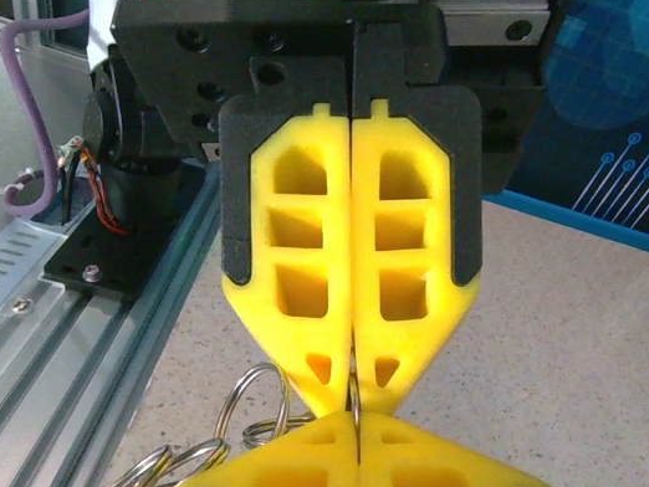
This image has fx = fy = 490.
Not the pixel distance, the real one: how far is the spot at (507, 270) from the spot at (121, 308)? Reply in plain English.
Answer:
Straight-line distance, the spot at (507, 270) to the spot at (121, 308): 41.0 cm.
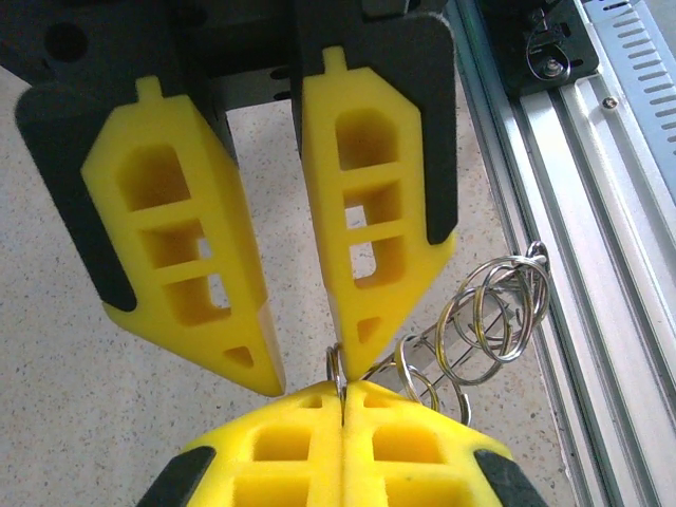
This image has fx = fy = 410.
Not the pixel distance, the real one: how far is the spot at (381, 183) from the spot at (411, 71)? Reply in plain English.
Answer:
Straight-line distance, the spot at (381, 183) to the spot at (411, 71): 2.0 cm.
